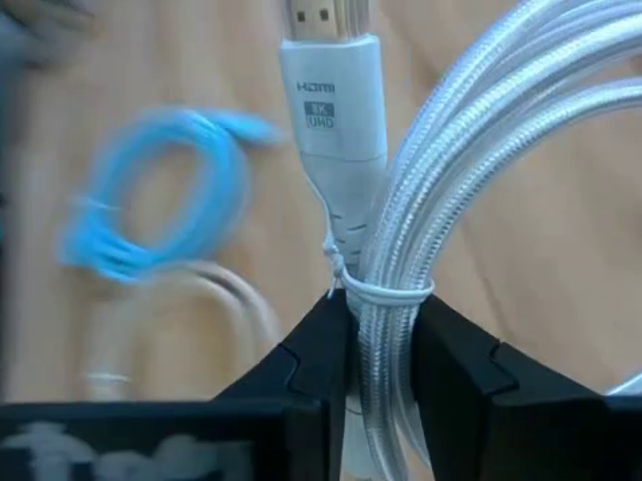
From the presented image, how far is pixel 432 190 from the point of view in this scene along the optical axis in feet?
0.28

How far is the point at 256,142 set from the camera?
0.32 m

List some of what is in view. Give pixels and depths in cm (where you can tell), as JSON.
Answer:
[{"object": "plug", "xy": [333, 80], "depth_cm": 8.4}, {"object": "thin tie", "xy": [380, 297]}]

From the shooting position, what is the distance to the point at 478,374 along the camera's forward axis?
0.218ft

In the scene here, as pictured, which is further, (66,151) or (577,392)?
(66,151)

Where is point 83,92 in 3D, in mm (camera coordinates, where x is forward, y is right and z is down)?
(435, -231, -144)

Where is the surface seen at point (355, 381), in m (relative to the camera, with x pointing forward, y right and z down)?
(0.094, 0.007, 0.030)

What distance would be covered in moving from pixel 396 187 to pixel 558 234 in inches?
6.89

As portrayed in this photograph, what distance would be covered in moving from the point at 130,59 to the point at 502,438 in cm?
46.4

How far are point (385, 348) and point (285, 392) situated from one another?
35 millimetres

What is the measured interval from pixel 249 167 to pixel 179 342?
130 millimetres

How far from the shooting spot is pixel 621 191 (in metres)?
0.22

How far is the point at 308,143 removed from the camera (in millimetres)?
92

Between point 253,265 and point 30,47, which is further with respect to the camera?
point 30,47

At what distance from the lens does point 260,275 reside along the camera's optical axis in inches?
11.35

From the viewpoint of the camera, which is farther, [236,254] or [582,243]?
[236,254]

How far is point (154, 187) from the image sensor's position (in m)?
0.35

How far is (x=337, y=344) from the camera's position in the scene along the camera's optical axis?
0.252 ft
